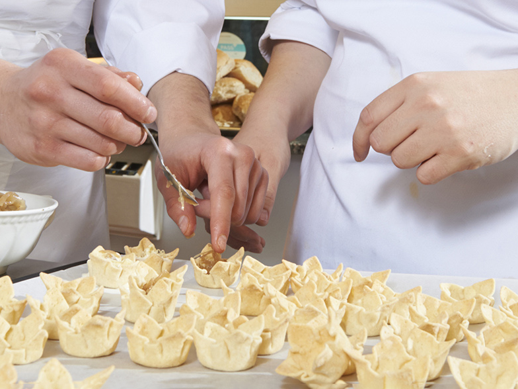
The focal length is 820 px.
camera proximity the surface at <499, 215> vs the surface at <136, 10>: The surface at <499, 215>
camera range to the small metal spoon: 57.1 cm
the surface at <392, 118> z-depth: 51.6 cm
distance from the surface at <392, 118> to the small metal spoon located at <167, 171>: 15.9 cm
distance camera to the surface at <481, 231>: 59.3 cm
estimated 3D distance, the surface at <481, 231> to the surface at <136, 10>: 36.3 cm
